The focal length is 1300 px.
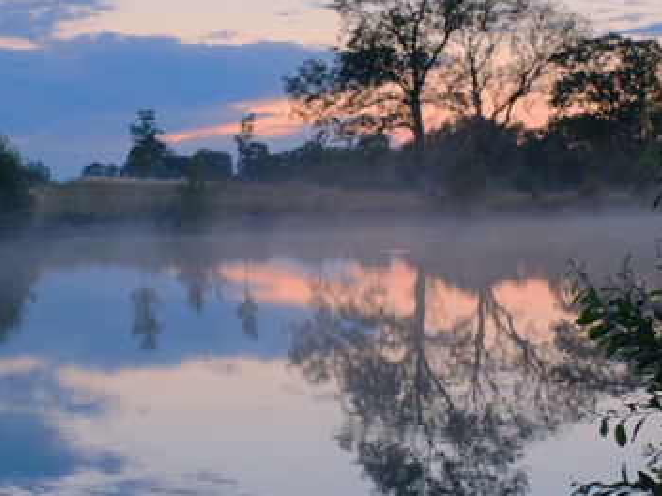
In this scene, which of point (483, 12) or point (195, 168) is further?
point (483, 12)

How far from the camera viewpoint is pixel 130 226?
40352 mm

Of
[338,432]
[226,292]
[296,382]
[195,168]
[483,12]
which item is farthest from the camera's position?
[483,12]

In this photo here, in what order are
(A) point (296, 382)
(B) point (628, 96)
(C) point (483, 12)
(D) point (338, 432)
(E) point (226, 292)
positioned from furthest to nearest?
(B) point (628, 96) → (C) point (483, 12) → (E) point (226, 292) → (A) point (296, 382) → (D) point (338, 432)

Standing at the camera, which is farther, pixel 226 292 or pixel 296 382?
pixel 226 292

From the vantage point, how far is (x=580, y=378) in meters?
11.4

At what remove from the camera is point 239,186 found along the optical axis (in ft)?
165

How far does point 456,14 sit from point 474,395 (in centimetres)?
3789

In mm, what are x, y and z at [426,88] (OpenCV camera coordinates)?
(3454, -5766, 47033)

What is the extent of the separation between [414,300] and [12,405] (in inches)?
367

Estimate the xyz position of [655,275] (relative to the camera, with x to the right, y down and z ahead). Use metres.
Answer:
(5.10, 0.43, 20.50)

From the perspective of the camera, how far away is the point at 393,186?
58.8m

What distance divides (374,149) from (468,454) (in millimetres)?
42680

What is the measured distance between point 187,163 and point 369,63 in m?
8.44

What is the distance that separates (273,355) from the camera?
14.0 metres

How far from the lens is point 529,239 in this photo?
118ft

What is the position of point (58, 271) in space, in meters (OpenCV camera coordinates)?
(-5.74, 0.50, 27.44)

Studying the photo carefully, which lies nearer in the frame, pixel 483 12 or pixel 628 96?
pixel 483 12

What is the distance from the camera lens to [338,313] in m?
18.1

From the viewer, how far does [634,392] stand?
34.3 feet

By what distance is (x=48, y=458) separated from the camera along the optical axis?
886cm

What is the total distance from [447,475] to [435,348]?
5.97 metres

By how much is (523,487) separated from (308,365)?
18.6 ft
